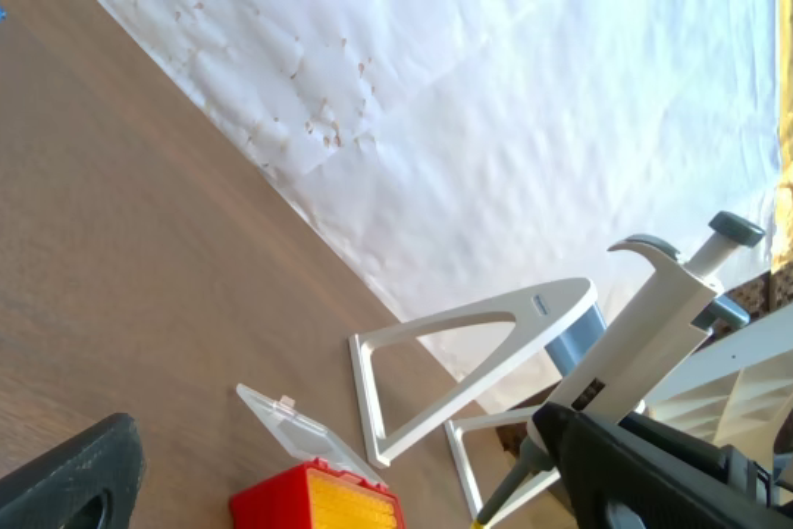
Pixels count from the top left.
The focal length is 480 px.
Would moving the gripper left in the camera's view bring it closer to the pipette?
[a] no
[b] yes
[a]
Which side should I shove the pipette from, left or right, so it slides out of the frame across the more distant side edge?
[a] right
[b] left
[a]
